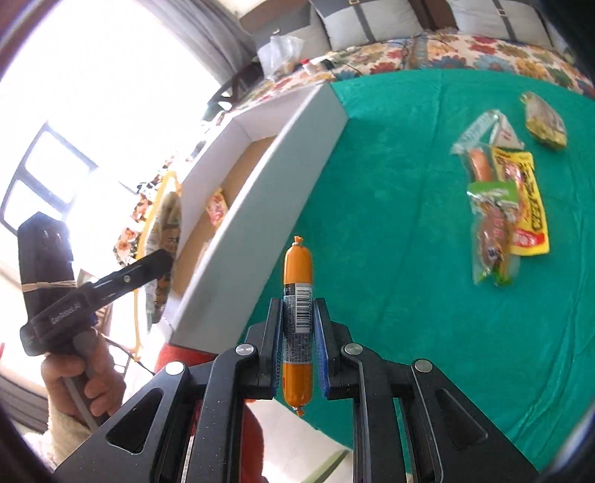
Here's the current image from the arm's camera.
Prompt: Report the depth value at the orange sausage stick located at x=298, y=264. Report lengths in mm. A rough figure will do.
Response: 122

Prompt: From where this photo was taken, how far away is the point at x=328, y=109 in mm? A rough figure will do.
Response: 345

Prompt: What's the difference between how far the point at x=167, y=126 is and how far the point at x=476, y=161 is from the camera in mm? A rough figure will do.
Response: 1413

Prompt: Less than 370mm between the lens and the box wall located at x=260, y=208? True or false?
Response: True

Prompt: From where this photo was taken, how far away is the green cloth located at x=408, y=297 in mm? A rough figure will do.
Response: 202

